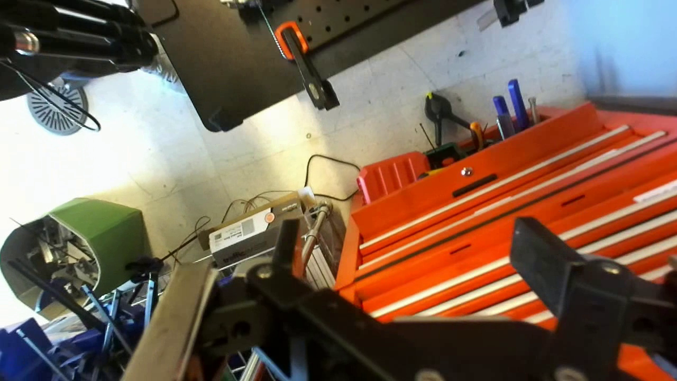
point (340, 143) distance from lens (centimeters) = 132.4
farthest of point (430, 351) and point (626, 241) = point (626, 241)
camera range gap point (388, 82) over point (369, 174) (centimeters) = 18.4
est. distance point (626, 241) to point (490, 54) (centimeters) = 90.0
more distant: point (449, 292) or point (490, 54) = point (490, 54)
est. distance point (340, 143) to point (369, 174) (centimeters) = 28.7
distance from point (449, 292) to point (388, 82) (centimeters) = 87.8
